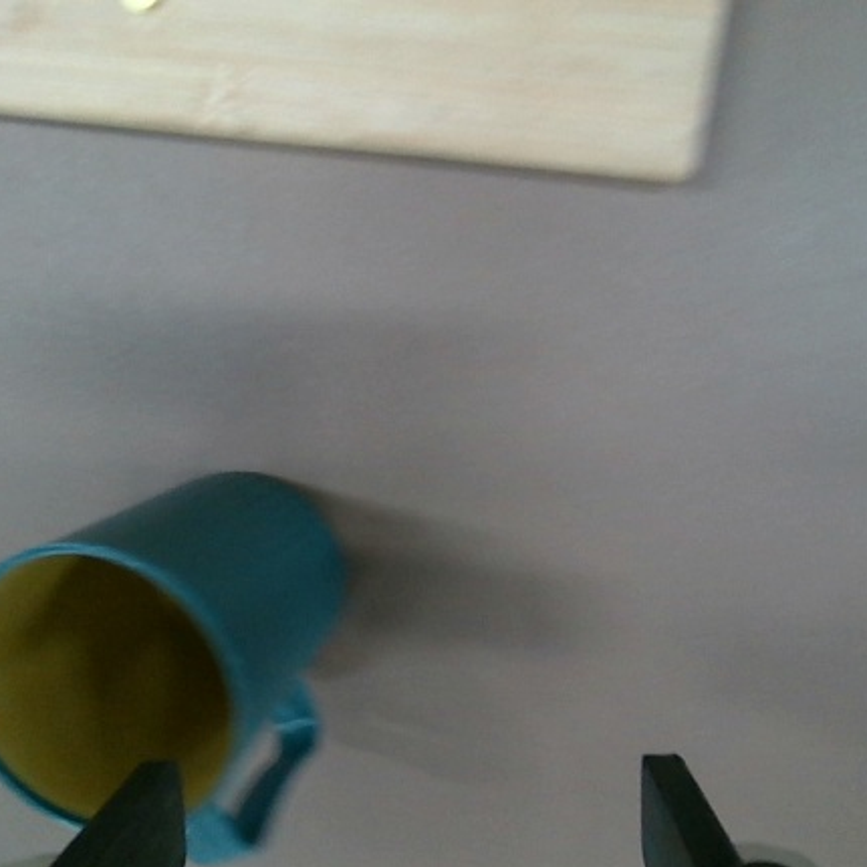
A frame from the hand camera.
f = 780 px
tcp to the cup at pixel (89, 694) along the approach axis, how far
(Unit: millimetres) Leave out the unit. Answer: 74
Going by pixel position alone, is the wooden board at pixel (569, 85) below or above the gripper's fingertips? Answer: above
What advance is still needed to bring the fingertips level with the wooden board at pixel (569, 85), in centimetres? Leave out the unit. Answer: 7.8
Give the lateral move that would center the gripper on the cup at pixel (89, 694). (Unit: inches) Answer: 4.1 left
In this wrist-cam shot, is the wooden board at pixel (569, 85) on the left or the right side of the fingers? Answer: right
